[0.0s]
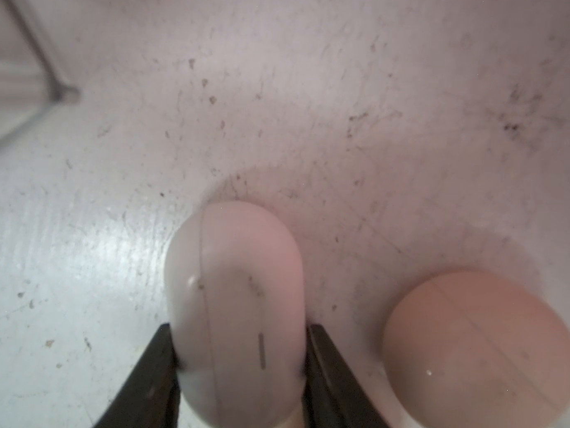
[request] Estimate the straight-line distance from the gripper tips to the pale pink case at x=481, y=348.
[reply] That's about 6.7 centimeters.
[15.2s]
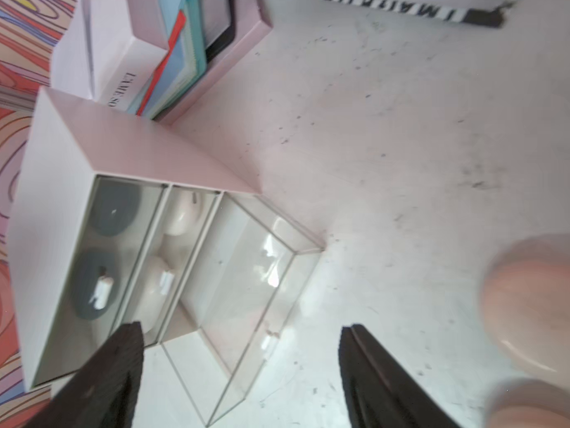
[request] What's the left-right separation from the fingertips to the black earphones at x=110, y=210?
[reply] 8.7 centimeters to the left or so.
